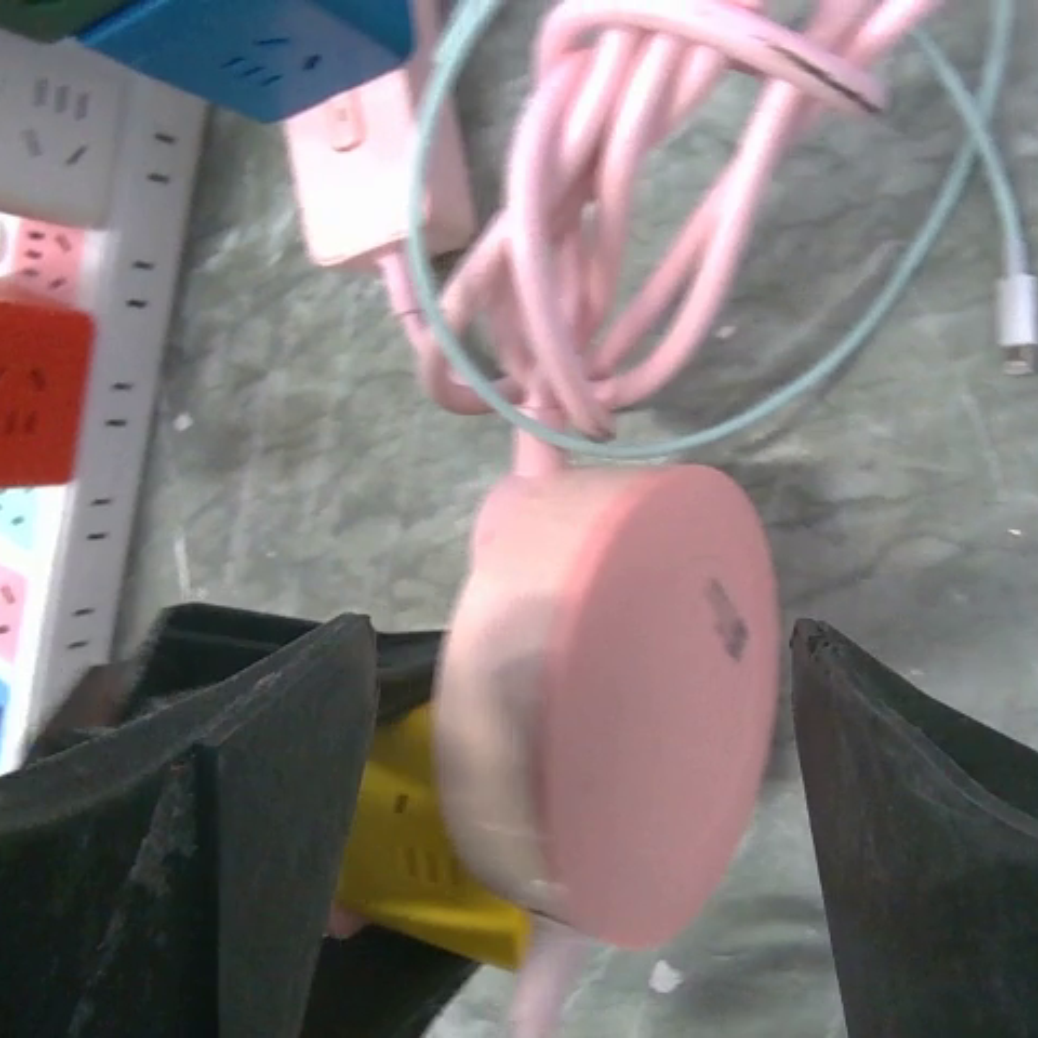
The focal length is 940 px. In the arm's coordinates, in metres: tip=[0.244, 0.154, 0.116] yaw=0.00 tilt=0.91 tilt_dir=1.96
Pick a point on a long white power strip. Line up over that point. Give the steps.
Long white power strip: pixel (22, 550)
Where the gripper would land: (679, 599)
Error right in the image: about -0.261 m
Error up in the image: about -0.002 m
Image right, in the arm's axes = (cos(yaw), sin(yaw)) = (cos(0.00), sin(0.00)) = (1.000, 0.000)
Image up, in the arm's axes = (-sin(yaw), cos(yaw)) = (0.000, 1.000)
Move = error right * image right + error up * image up = -0.261 * (1.000, 0.000) + (-0.002) * (0.000, 1.000) = (-0.261, -0.002) m
Target = tip + move = (0.244, 0.154) + (-0.261, -0.002) = (-0.017, 0.152) m
Length of the move = sqrt((-0.261)^2 + (-0.002)^2) = 0.261 m
Lined up before moving (within 0.02 m)? 0.261 >= 0.02, so no
